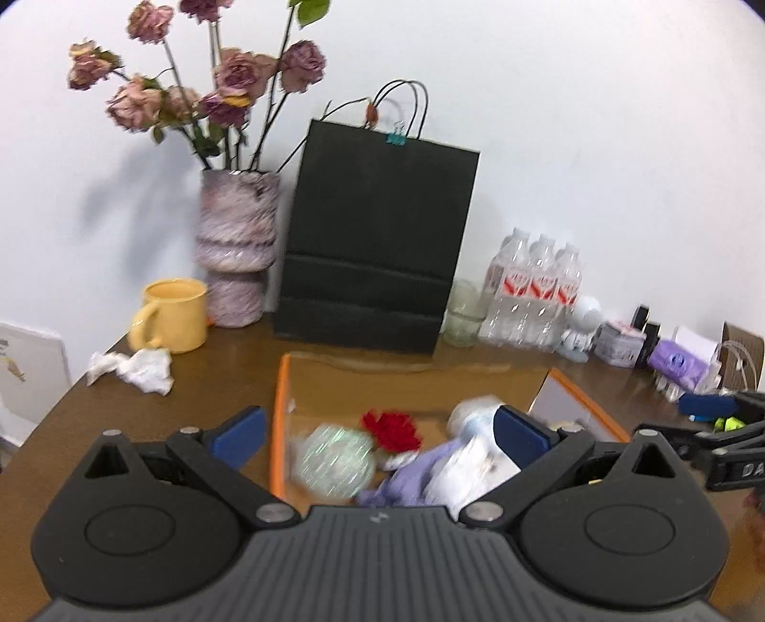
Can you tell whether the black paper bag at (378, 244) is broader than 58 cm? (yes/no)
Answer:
no
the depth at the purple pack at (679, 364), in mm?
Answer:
538 mm
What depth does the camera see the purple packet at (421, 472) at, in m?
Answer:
0.287 m
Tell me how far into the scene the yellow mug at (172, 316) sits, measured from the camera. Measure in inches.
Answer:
16.0 in
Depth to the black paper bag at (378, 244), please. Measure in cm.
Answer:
50.7 cm
